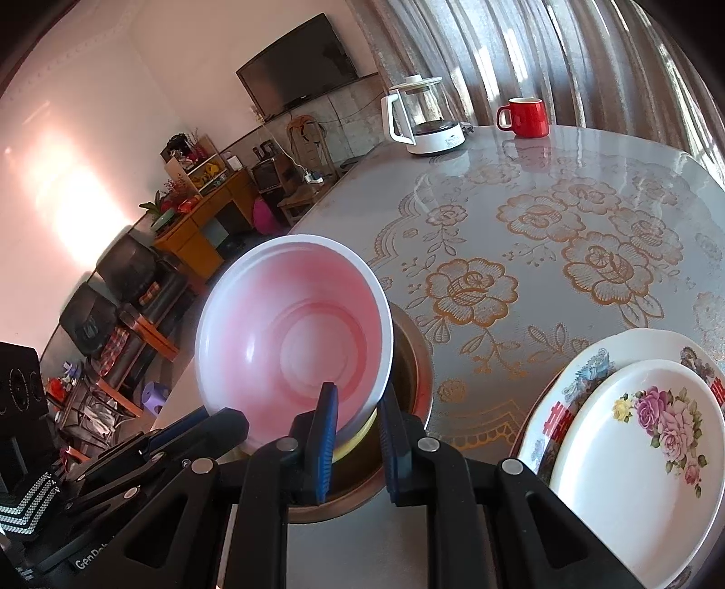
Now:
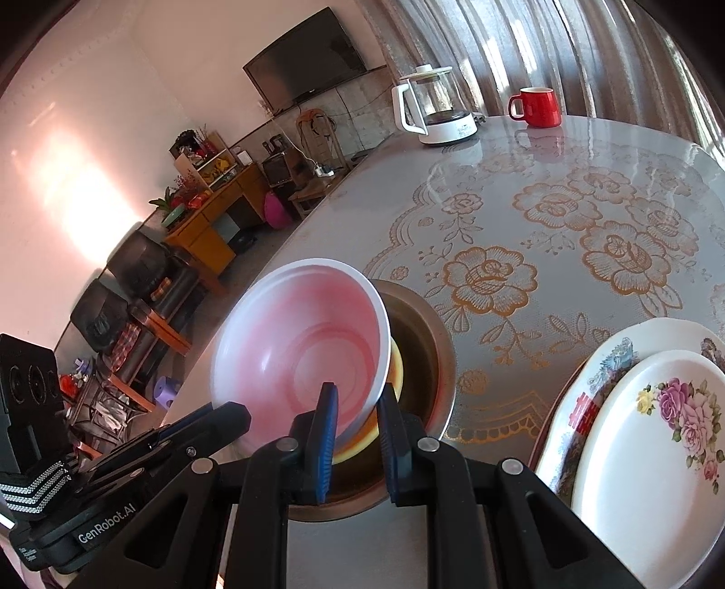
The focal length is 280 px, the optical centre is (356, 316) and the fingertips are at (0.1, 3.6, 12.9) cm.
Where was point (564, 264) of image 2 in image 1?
[545, 276]
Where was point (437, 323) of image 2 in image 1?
[417, 335]
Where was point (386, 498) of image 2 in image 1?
[371, 499]
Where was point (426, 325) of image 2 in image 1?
[406, 338]
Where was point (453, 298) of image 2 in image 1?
[435, 310]
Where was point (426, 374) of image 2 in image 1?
[406, 383]
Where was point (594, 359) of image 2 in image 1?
[569, 370]
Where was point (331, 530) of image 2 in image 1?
[324, 530]
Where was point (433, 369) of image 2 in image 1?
[413, 380]
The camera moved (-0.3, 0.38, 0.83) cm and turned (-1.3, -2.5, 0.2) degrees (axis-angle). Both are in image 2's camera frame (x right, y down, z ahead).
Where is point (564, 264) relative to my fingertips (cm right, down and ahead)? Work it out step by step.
In image 1: (545, 276)
Lens distortion: too large to triangulate
Depth by eye ≈ 20.0 cm
Right of the camera ≈ 19.0 cm
Down from the camera ≈ -4.7 cm
Offset = (right, down, depth) − fingertips = (19.0, -4.7, 20.0) − (0.1, 3.6, 12.9) = (18.9, -8.3, 7.1) cm
Between the fingers? no
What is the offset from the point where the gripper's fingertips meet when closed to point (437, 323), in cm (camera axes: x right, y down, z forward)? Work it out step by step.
In image 1: (417, 335)
Lens distortion: small
Corrected for the turn = (417, 335) rotated by (1.3, 2.5, -0.2) degrees = (430, 329)
Shift in x = 430 − 437 = -7 px, too small to triangulate
Depth by eye ≈ 16.2 cm
Right of the camera = (x − centre x) × depth / focal length = (437 − 356) × 16.2 / 280 = 4.7 cm
Down from the camera = (y − centre y) × depth / focal length = (323 − 316) × 16.2 / 280 = 0.4 cm
Offset = (right, down, depth) − fingertips = (4.7, 0.4, 16.2) − (0.1, 3.6, 12.9) = (4.6, -3.2, 3.3) cm
Between the fingers? no
